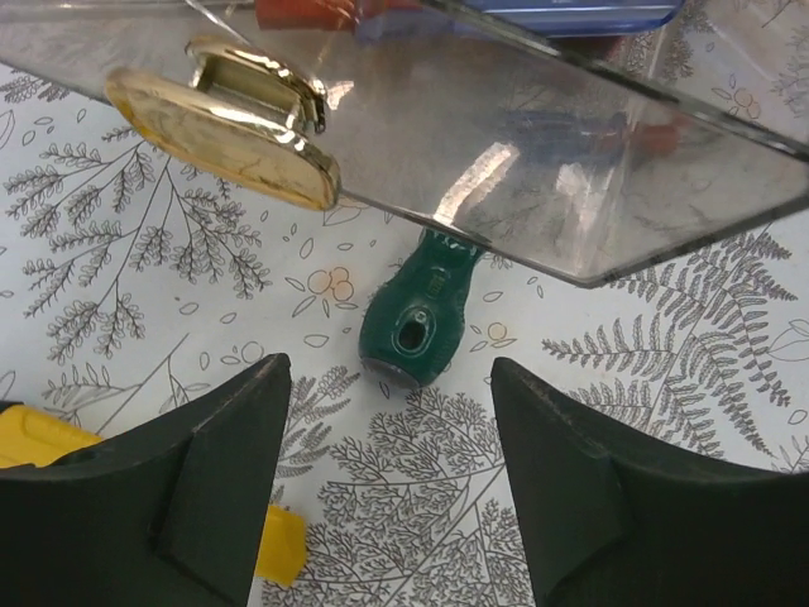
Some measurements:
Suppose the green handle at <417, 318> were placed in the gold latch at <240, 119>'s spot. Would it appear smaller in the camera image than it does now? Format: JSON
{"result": "no"}
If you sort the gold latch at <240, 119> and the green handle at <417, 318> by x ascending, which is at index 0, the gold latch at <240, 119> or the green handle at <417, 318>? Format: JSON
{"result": "the gold latch"}
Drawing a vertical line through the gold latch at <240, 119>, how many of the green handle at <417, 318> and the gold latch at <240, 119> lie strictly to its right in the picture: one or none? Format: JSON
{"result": "one"}
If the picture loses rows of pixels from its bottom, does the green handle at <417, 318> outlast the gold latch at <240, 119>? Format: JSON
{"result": "no"}
